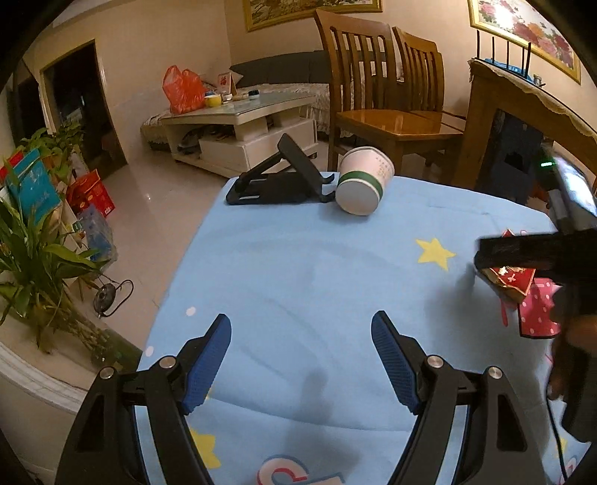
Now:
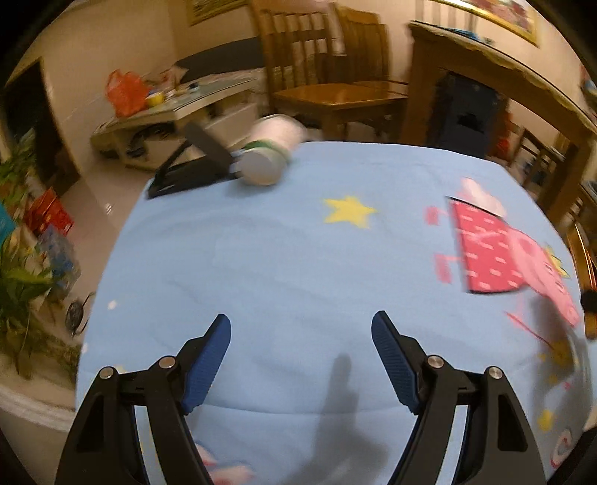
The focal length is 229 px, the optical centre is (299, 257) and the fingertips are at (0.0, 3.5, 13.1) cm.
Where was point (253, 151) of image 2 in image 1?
[353, 181]
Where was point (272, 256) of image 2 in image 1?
[371, 287]
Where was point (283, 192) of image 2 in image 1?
[376, 225]
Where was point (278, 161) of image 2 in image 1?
[374, 195]
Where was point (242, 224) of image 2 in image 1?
[338, 251]
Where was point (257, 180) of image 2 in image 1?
[353, 209]
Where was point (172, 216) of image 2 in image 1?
[260, 228]
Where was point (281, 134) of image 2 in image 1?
[378, 169]
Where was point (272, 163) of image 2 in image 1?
[370, 196]
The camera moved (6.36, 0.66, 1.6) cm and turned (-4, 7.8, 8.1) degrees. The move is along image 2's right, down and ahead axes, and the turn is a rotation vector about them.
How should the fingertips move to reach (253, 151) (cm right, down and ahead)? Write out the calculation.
Match in image 1: (353, 181)
Lens distortion: too large to triangulate
Estimated depth ≈ 22.2 cm
Right of the camera ≈ -5.0 cm
Down from the camera ≈ -11.3 cm
Offset = (right, down, depth) - fingertips = (-5.0, -11.3, 22.2) - (0.0, 3.5, 13.1) = (-5.0, -14.8, 9.1) cm
Between the fingers? no
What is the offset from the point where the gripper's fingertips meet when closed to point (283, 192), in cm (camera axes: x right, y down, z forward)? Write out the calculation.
Match in image 1: (376, 225)
Lens distortion: too large to triangulate
Estimated depth ≈ 24.7 cm
Right of the camera ≈ -1.9 cm
Down from the camera ≈ -7.2 cm
Offset = (right, down, depth) - fingertips = (-1.9, -7.2, 24.7) - (0.0, 3.5, 13.1) = (-1.9, -10.7, 11.6) cm
Between the fingers? no
